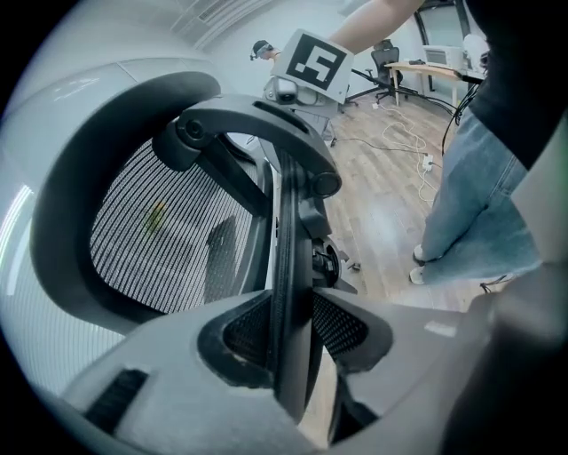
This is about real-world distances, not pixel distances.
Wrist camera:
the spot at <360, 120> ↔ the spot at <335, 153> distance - 0.92 m.
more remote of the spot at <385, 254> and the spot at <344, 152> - The spot at <344, 152>.
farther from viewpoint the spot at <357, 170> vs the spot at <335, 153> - The spot at <335, 153>.
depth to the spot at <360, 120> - 1.68 m.
